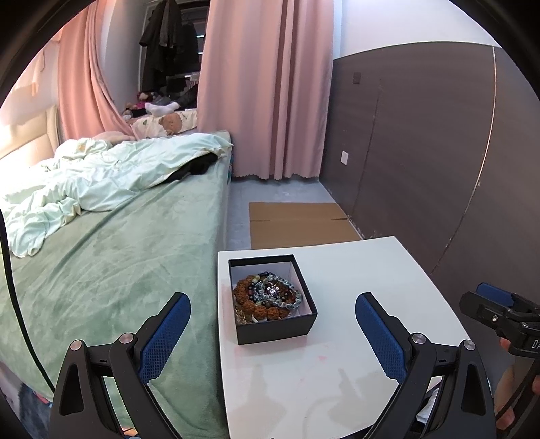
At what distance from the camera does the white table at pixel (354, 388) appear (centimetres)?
Maybe 20.5 cm.

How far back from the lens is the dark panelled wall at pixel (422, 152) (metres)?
The dark panelled wall at pixel (422, 152) sits about 0.672 m away.

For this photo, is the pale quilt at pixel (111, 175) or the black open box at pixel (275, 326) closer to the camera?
Looks like the black open box.

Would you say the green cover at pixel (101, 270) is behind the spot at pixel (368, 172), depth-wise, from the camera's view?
No

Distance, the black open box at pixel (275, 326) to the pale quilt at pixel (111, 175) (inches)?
I get 31.2 in.

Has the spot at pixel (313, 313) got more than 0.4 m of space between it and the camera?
No

